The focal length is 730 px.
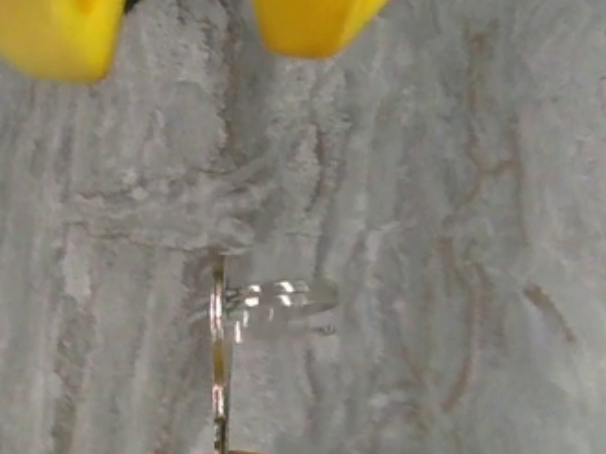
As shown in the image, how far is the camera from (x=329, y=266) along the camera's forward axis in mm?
306

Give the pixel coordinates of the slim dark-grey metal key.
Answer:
(218, 366)

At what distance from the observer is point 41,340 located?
1.493 ft

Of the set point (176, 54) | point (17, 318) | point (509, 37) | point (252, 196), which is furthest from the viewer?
point (17, 318)

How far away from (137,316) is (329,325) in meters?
0.13

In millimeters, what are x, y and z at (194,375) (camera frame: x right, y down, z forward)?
(-53, 72, 349)

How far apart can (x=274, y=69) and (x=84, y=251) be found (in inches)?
6.92

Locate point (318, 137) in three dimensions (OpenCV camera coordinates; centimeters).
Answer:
(0.6, -4.0, 32.4)

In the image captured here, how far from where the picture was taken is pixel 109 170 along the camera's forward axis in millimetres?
436

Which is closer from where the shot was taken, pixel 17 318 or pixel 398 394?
pixel 398 394

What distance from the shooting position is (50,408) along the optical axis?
0.43 meters

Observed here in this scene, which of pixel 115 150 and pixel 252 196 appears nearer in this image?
pixel 252 196

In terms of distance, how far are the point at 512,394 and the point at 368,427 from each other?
59 mm

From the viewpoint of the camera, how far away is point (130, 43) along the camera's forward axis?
449mm

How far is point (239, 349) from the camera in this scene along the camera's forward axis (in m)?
0.33

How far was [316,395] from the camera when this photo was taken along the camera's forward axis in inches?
11.73

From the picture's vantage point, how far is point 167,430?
1.165 feet

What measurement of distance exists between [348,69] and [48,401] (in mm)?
274
